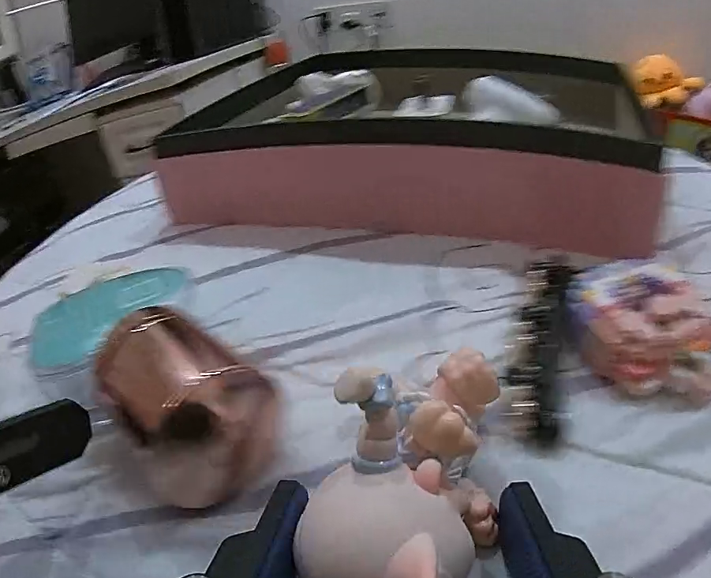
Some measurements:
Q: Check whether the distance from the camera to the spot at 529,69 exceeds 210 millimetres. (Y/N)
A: Y.
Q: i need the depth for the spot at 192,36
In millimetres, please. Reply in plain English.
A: The spot at 192,36 lies at roughly 1137 millimetres from the camera.
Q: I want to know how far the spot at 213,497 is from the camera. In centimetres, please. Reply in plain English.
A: The range from the camera to the spot at 213,497 is 11.9 centimetres.
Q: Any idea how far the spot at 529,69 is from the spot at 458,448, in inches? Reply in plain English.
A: The distance of the spot at 529,69 from the spot at 458,448 is about 14.3 inches.
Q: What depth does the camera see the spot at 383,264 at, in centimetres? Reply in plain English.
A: The spot at 383,264 has a depth from the camera of 21.4 centimetres.
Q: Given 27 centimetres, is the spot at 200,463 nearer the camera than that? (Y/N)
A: Y.
